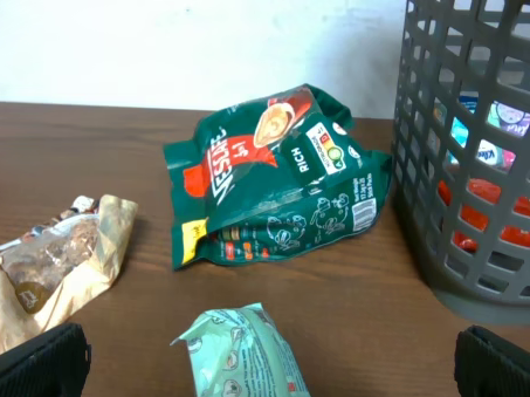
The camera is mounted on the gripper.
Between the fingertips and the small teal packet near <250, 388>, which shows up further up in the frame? the fingertips
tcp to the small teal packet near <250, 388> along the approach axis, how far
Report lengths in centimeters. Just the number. 6.9
